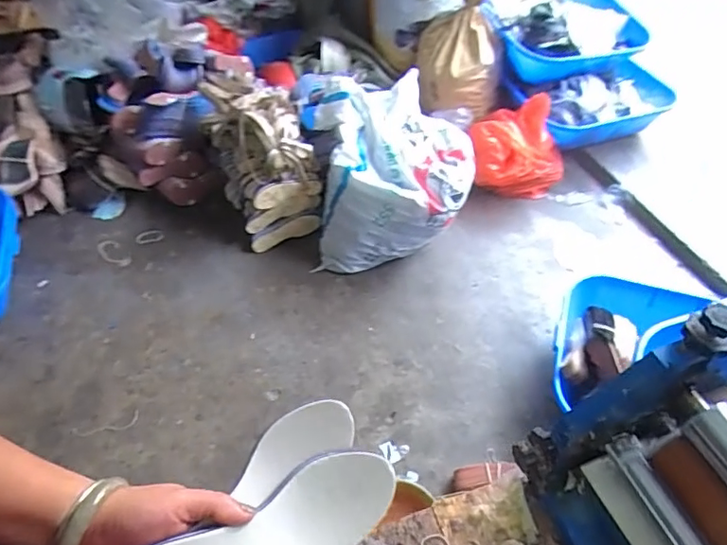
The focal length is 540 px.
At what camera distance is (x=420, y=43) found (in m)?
2.13

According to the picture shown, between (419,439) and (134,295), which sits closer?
(419,439)

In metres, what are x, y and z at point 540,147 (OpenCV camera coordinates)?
(0.640, -0.453, 1.935)

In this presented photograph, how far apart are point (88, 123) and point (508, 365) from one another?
5.540 feet

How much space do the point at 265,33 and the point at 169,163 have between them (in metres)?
1.16

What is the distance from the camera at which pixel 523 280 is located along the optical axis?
1.78 meters

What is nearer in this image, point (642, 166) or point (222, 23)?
point (642, 166)

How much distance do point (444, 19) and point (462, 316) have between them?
1193mm

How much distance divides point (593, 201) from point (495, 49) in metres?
0.70

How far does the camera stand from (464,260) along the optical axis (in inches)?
71.62

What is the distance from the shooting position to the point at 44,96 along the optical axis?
1.88 m

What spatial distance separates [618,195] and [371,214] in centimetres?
100.8

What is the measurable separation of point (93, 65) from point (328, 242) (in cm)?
110.3

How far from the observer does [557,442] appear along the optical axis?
0.53 metres

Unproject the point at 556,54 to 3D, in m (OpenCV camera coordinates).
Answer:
(0.786, -0.890, 2.188)

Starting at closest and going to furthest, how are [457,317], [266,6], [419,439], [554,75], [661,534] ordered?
[661,534]
[419,439]
[457,317]
[554,75]
[266,6]

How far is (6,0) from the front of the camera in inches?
80.37

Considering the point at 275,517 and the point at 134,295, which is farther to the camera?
the point at 134,295

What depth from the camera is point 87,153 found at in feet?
6.65

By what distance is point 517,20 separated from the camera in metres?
2.10

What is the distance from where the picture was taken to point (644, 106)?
2186 mm

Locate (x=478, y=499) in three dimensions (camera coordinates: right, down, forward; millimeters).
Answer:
(135, 266, 629)

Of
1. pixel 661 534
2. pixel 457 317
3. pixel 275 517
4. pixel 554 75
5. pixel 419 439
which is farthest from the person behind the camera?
pixel 554 75
